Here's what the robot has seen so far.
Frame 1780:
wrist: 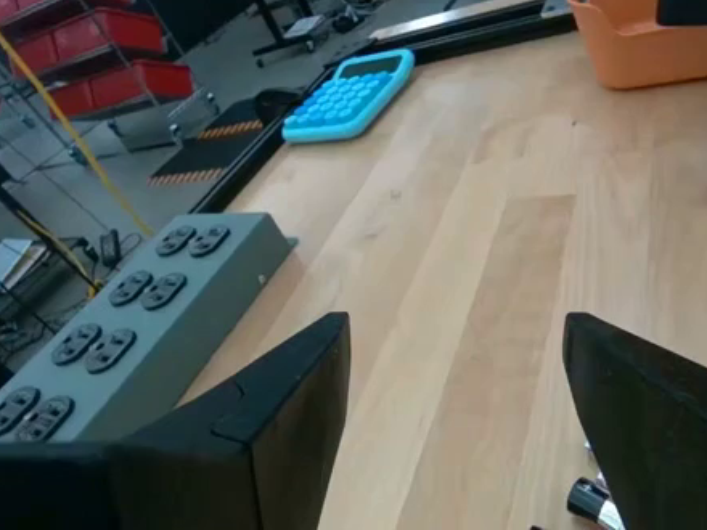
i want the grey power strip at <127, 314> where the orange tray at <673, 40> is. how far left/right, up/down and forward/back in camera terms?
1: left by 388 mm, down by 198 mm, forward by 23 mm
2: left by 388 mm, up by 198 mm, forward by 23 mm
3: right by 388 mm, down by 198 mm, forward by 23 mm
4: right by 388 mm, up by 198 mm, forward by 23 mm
4

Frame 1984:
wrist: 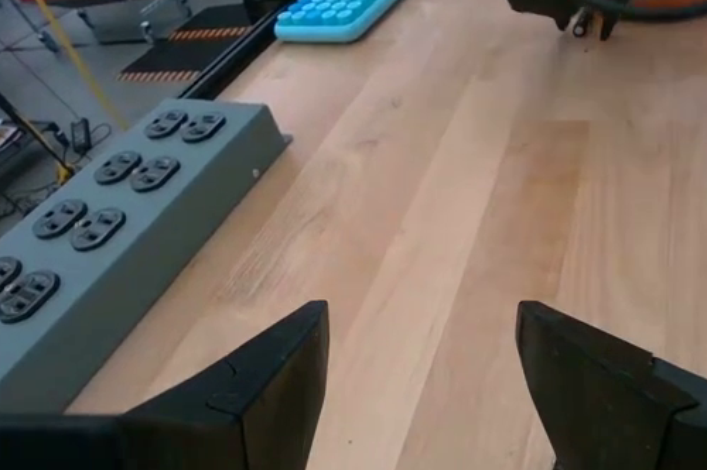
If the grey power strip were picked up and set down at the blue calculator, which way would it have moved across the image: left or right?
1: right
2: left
1

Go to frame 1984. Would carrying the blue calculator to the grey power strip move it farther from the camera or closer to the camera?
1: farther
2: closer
2

